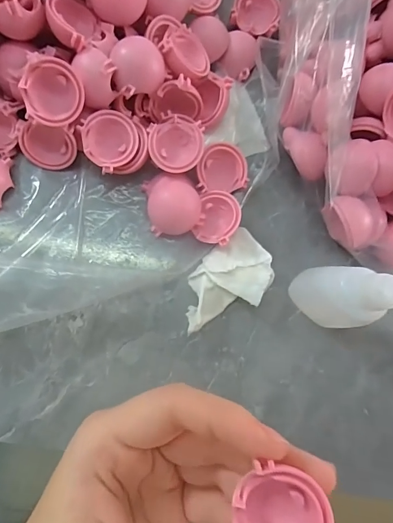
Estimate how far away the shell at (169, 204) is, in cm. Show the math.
Edges: (172, 173), (172, 235)
Physical span ~ 3.5 cm
Apparent span = 235 - 173 = 62 px
Focal length ~ 360 px
Distance = focal length * physical span / apparent span = 360 * 3.5 / 62 = 20.3 cm
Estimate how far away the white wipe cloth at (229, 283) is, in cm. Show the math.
Edges: (187, 328), (271, 257)
Physical span ~ 6.0 cm
Apparent span = sqrt((271 - 187)**2 + (328 - 257)**2) = 110 px
Distance = focal length * physical span / apparent span = 360 * 6.0 / 110 = 19.6 cm
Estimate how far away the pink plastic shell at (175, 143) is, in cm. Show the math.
Edges: (175, 114), (175, 173)
Physical span ~ 3.3 cm
Apparent span = 173 - 114 = 59 px
Distance = focal length * physical span / apparent span = 360 * 3.3 / 59 = 20.1 cm
